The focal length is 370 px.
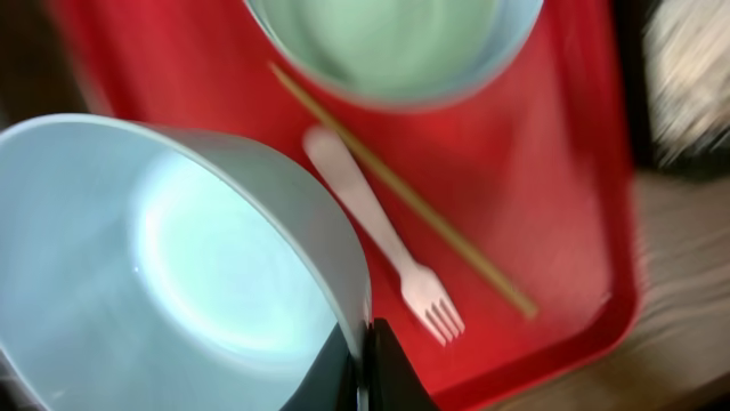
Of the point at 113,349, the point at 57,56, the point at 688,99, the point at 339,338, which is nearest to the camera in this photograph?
the point at 339,338

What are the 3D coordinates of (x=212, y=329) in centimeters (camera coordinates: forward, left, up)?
(14.6, 6.0, -4.8)

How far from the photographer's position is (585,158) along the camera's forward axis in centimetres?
25.8

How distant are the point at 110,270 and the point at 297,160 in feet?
0.380

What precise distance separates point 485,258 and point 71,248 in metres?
0.224

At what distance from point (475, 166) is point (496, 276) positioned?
0.260ft

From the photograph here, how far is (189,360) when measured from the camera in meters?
0.143

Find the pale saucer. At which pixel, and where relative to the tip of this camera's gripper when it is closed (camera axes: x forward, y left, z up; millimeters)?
(171, 263), offset (42, 71, 13)

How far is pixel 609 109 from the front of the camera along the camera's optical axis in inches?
9.51

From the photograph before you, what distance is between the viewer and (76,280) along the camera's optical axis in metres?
0.123

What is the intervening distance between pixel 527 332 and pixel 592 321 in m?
0.055

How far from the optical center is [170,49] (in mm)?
202

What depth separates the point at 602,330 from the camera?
27.6cm

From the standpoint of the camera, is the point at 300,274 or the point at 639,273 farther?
the point at 639,273

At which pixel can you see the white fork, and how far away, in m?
(382, 246), 0.230 m

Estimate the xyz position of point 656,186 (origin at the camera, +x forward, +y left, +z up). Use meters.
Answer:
(0.275, -0.218, 0.015)

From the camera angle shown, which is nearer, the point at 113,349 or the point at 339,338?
the point at 339,338

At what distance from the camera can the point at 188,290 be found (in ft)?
0.461

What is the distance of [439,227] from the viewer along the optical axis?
24.2cm

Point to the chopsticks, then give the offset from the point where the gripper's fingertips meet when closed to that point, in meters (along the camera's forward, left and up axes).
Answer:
[399, 194], offset (0.140, -0.022, 0.041)
